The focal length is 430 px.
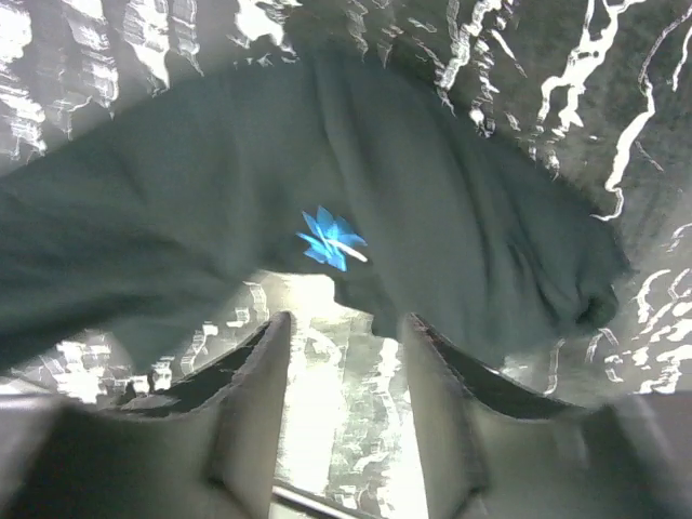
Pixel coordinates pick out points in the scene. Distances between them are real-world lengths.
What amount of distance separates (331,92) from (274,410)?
0.232m

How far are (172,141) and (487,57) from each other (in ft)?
0.821

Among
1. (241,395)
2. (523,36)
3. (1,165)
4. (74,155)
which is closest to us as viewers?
(241,395)

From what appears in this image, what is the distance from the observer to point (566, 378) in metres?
0.333

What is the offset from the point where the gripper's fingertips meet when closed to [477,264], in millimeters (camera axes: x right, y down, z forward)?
(88, -19, 138)

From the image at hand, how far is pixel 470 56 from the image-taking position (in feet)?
0.898

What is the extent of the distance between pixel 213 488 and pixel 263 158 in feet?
0.929

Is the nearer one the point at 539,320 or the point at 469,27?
the point at 469,27

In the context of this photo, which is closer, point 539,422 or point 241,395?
point 539,422

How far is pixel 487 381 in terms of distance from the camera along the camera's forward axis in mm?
86

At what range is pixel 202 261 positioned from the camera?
390 millimetres

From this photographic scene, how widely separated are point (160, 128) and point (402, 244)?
0.226m

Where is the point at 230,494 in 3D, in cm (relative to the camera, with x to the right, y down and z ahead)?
(-2.2, 4.2, 7.6)

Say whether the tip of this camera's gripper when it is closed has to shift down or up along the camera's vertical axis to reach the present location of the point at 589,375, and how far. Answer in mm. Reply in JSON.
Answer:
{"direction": "down", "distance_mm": 67}

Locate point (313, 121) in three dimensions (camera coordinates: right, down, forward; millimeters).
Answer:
(-27, -101, 300)

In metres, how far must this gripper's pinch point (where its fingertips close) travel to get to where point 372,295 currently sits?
0.211

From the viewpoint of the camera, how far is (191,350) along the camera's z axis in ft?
1.513

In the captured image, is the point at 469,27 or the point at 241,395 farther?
the point at 469,27

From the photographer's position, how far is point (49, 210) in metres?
0.354

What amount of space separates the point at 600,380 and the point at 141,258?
0.401 meters

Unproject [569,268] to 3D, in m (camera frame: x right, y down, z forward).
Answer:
(0.147, 0.003, 0.283)

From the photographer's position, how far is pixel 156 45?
34.3 centimetres

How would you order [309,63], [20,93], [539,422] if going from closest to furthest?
[539,422] → [309,63] → [20,93]

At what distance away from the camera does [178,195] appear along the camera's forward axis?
361mm

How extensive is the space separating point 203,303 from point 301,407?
0.479ft

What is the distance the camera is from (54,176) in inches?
13.68

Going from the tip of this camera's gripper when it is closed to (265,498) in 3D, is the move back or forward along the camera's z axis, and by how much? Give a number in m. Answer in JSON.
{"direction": "back", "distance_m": 0.042}
